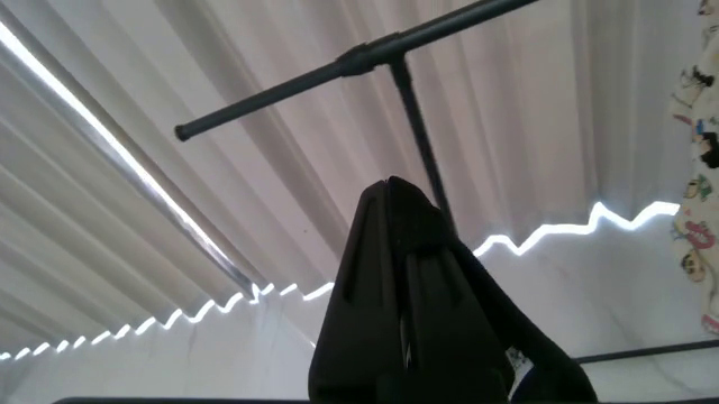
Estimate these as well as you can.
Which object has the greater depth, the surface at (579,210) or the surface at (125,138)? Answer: the surface at (579,210)
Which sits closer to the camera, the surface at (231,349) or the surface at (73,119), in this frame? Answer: the surface at (73,119)
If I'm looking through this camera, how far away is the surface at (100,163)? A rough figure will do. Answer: 1150mm
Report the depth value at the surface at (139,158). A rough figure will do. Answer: 1134mm
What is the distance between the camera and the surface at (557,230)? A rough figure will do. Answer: 1356mm
